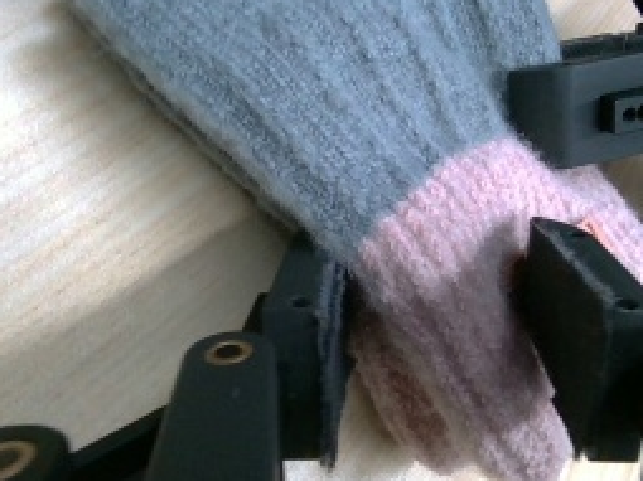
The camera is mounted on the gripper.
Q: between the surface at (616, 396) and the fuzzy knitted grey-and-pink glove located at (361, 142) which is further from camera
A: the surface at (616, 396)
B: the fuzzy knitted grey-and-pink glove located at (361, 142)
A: B
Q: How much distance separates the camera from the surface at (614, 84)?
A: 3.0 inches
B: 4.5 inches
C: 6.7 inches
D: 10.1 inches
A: B
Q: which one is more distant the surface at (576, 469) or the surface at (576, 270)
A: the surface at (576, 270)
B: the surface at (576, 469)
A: B
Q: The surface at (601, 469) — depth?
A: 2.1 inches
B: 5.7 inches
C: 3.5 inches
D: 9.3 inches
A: B
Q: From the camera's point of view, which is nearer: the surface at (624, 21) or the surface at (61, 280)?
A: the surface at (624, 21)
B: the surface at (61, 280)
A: B
